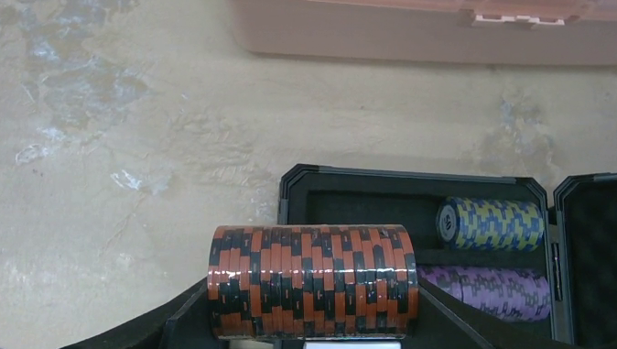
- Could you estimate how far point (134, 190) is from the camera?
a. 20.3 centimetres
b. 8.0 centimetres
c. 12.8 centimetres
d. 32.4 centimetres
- d. 32.4 centimetres
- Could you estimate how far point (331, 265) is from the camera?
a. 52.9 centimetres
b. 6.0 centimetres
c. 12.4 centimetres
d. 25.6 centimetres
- c. 12.4 centimetres
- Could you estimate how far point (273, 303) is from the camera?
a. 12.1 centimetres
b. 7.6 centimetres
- a. 12.1 centimetres
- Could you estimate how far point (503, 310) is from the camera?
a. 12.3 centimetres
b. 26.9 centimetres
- b. 26.9 centimetres
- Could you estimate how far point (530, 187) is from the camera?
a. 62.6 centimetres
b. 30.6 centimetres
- b. 30.6 centimetres
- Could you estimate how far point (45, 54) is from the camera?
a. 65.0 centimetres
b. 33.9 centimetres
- b. 33.9 centimetres
